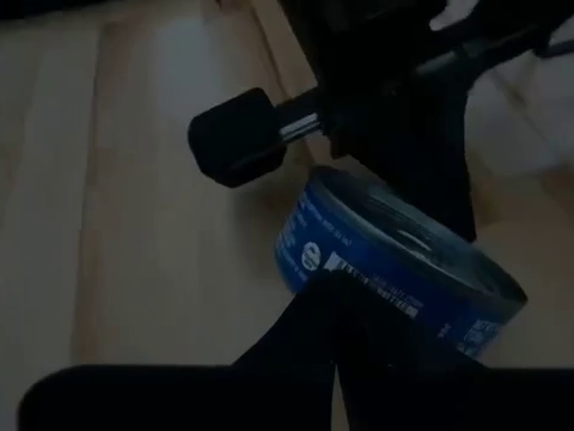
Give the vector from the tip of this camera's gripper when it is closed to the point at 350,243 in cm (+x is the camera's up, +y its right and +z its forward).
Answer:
(1.1, 0.6, 0.4)

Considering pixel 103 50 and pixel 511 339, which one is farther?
pixel 103 50

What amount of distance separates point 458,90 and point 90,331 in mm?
198

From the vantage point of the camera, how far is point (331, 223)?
0.118 metres

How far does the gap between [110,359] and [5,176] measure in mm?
154

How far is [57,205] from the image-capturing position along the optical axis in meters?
0.230

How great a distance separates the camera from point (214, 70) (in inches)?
11.68

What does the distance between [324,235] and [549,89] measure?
0.230 meters

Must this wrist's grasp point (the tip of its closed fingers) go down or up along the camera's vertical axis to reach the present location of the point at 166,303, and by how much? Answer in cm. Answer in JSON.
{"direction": "down", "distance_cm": 2.3}

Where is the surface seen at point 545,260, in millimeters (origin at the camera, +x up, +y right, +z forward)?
(-22, 124, 183)

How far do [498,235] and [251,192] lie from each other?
132 mm

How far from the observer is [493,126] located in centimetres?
23.8

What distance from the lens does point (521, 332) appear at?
164 millimetres

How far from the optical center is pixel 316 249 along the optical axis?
122mm

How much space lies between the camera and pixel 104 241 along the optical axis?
0.212 meters

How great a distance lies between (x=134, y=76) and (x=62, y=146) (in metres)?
0.081

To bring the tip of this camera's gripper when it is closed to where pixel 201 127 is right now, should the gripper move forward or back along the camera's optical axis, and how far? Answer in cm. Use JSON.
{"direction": "forward", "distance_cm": 6.1}

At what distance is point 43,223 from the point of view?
8.76 inches

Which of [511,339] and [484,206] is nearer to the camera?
[511,339]

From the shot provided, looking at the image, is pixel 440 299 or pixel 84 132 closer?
pixel 440 299

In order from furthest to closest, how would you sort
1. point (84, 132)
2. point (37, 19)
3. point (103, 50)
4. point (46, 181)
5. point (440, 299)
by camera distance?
1. point (37, 19)
2. point (103, 50)
3. point (84, 132)
4. point (46, 181)
5. point (440, 299)

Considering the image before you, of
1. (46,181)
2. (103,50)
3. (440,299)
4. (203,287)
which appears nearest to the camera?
(440,299)

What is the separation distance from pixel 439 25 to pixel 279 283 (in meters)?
0.254

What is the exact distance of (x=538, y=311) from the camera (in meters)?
0.169

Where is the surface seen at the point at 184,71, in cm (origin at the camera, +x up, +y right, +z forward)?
(11.1, -7.8, 29.9)

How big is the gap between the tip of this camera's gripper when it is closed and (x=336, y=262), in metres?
0.010

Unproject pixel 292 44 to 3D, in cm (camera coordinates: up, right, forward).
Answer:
(13.5, 0.4, 30.7)
